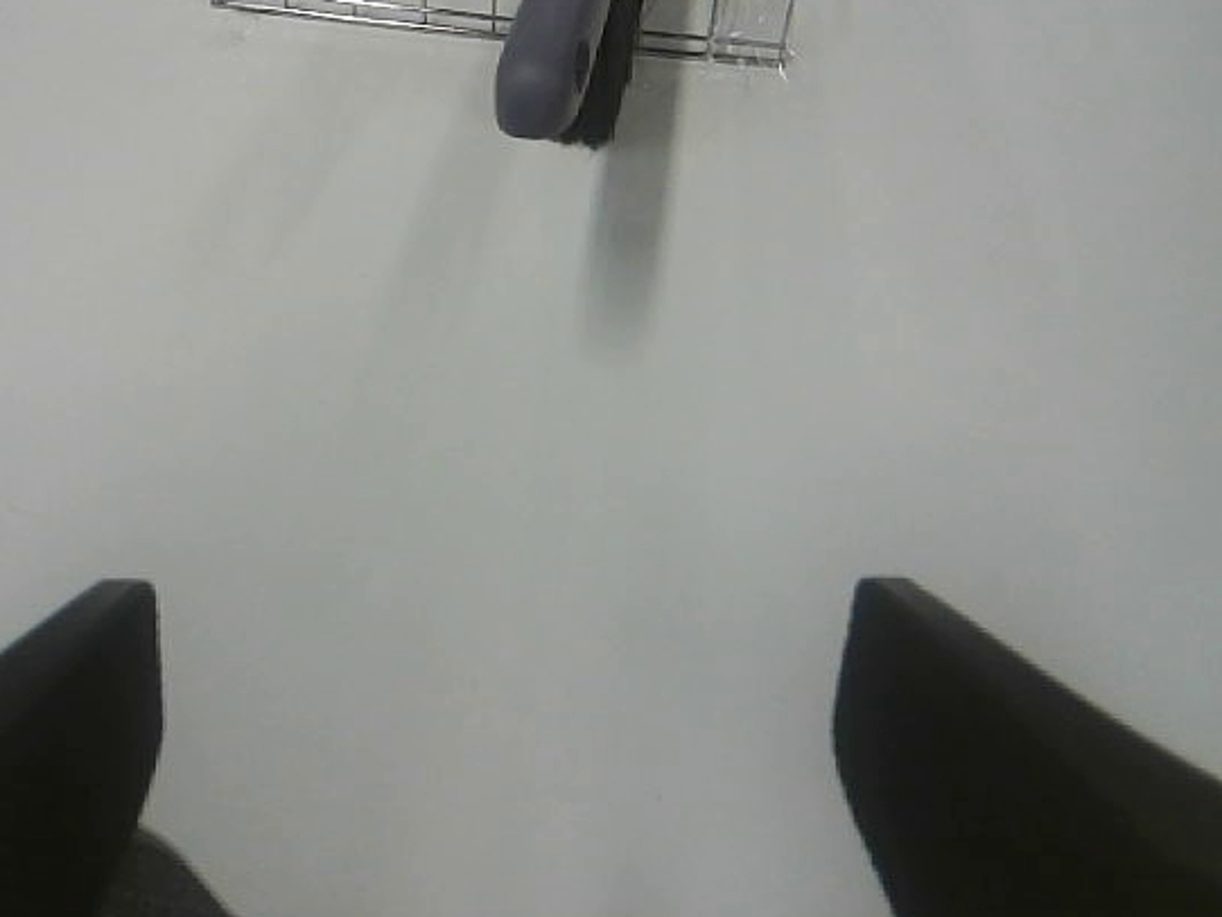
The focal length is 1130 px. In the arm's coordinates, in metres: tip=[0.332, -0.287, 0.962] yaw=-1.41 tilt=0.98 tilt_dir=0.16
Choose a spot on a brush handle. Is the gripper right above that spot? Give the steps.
Brush handle: pixel (556, 30)
Spot straight below the gripper: below the image
Offset right in the image ≈ 0.024 m
Offset up in the image ≈ 0.252 m
Image right, in the arm's axes = (cos(yaw), sin(yaw)) = (cos(-1.41), sin(-1.41)) = (0.160, -0.987)
Image up, in the arm's axes = (-sin(yaw), cos(yaw)) = (0.987, 0.160)
Move = offset right * image right + offset up * image up = 0.024 * (0.160, -0.987) + 0.252 * (0.987, 0.160) = (0.253, 0.017) m
Target = tip + move = (0.332, -0.287) + (0.253, 0.017) = (0.585, -0.270) m
Length of the move = sqrt(0.253^2 + 0.017^2) = 0.254 m
Lined up (within 0.02 m)? 0.254 >= 0.02, so no
